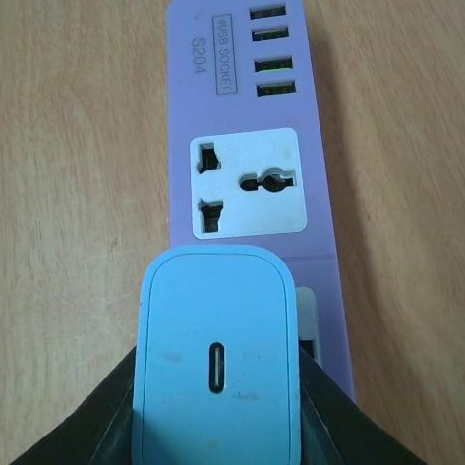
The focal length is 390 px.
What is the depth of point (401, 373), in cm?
12.6
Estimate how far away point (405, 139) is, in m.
0.15
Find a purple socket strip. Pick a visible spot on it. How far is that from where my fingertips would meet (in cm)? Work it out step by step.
Where the fingertips would meet: at (216, 363), depth ≈ 9.5 cm
Purple socket strip: at (248, 141), depth ≈ 12.1 cm
Forward = object depth − fingertip depth = 12.1 − 9.5 = 2.6 cm
Right of the fingertips ≈ 1.0 cm
Down from the fingertips ≈ -6.0 cm
Distance = √(forward² + right² + down²) = √(2.6² + 1.0² + (-6.0)²) = 6.6 cm
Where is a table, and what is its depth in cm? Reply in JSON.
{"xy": [20, 190], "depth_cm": 16.4}
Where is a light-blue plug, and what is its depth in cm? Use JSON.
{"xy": [216, 327], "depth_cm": 6.6}
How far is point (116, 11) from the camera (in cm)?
18.2
